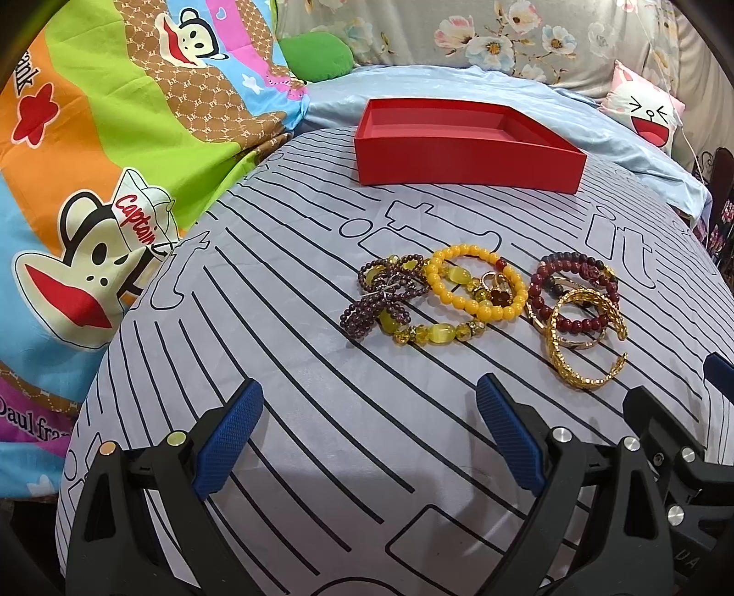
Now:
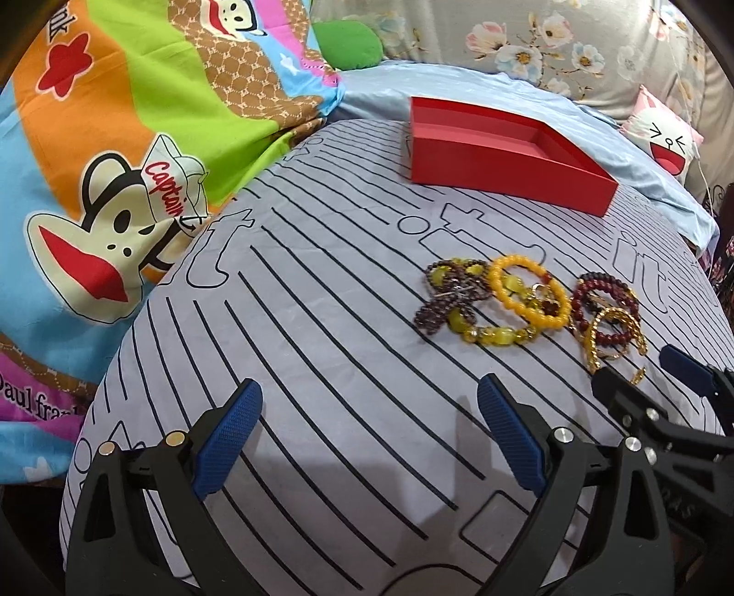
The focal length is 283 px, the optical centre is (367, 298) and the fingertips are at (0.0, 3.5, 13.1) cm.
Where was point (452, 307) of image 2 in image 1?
[376, 307]
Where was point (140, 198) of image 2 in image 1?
[113, 231]
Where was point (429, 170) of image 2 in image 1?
[377, 170]
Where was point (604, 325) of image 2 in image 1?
[573, 310]
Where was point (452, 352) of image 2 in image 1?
[382, 355]
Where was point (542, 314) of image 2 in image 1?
[487, 306]
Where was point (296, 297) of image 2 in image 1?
[237, 311]
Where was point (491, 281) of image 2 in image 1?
[428, 275]
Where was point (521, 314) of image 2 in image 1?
[462, 307]
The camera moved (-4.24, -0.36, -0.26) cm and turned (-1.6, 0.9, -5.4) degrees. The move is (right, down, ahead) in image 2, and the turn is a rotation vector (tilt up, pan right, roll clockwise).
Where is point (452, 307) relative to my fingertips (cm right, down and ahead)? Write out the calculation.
Same point in image 1: (376, 307)
Lens distortion: small
Without the rotation = (376, 307) rotated by (1.6, -0.9, 5.4) degrees = (371, 300)
Disparity in x = 371 - 452 = -81 px
Pixels from centre = 371 - 367 = 4 px
Depth = (focal length × move right - pixels from centre × move ahead) / disparity = (283 × (-4.24) - 4 × (-0.26)) / (-81) = (-1199.92 - (-1.04)) / (-81) = -1198.88 / (-81) = 14.8 cm
Right of the camera ≈ 4.6 cm
Down from the camera ≈ 0.5 cm
From the fingertips = (right, down, depth) - fingertips = (4.6, 0.5, 14.8) - (0.0, 3.5, 13.1) = (4.6, -3.0, 1.7) cm
Between the fingers? no
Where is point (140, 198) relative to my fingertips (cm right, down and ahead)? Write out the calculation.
Same point in image 1: (113, 231)
Lens distortion: too large to triangulate
Depth by eye ≈ 19.8 cm
Right of the camera ≈ -22.3 cm
Down from the camera ≈ -9.8 cm
From the fingertips = (right, down, depth) - fingertips = (-22.3, -9.8, 19.8) - (0.0, 3.5, 13.1) = (-22.3, -13.3, 6.7) cm
Between the fingers? no
